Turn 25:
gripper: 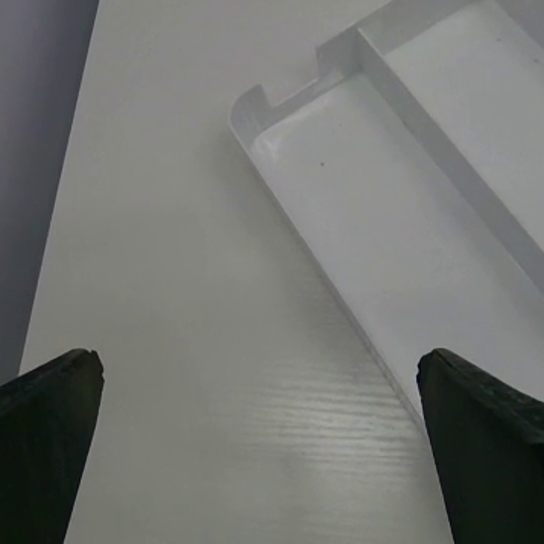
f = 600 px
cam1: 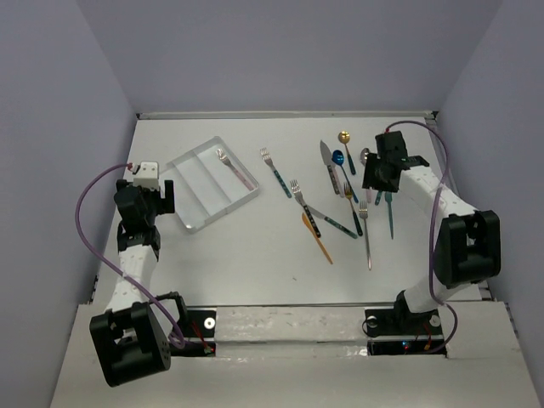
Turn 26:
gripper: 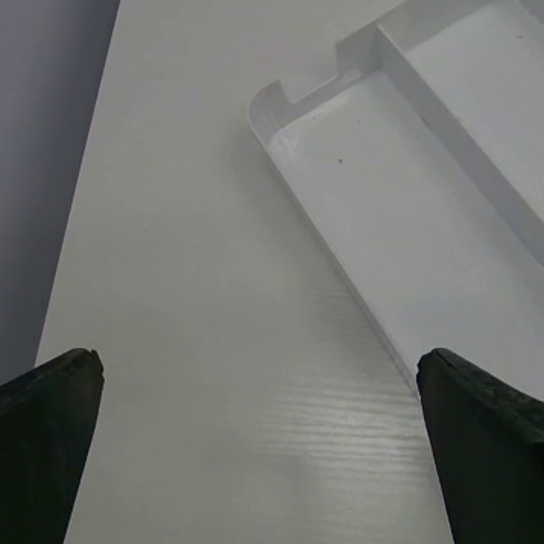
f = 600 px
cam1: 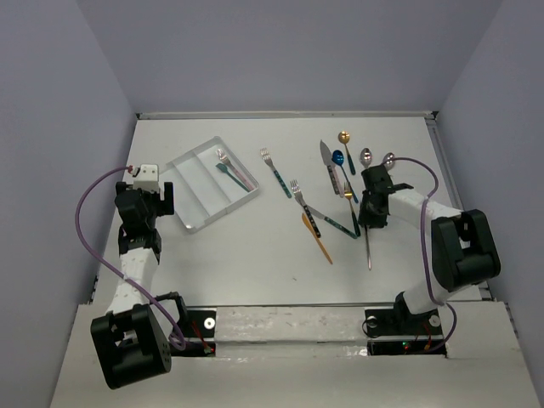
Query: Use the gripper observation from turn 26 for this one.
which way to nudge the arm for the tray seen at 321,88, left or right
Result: Right.
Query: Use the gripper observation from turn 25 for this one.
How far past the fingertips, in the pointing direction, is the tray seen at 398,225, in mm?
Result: About 124 millimeters.
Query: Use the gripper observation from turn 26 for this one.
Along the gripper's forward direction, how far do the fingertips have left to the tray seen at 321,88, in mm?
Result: About 195 millimeters.
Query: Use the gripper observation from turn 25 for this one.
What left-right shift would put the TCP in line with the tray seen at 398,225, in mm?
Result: Right by 64 millimeters.
